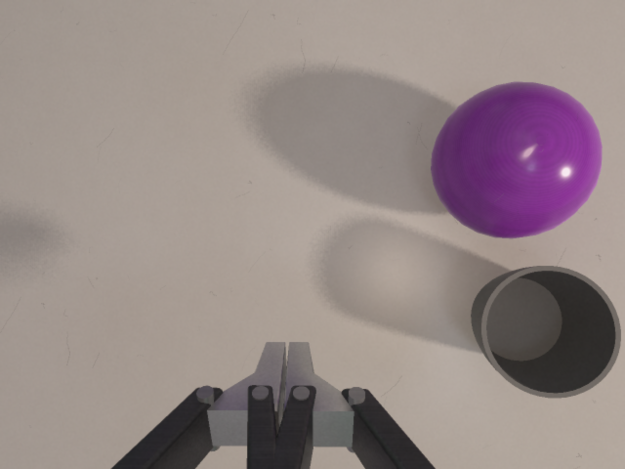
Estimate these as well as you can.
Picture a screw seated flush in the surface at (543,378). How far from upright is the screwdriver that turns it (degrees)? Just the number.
84

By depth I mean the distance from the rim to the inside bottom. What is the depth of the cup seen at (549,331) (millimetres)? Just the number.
36

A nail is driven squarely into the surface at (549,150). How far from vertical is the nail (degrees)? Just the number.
10

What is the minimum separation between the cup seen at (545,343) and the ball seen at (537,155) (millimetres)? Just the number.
13

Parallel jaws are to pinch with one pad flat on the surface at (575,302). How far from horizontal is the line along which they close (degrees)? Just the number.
8

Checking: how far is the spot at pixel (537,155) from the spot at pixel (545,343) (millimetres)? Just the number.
101

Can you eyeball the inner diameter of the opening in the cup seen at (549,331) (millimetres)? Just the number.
49

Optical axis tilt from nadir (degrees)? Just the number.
9

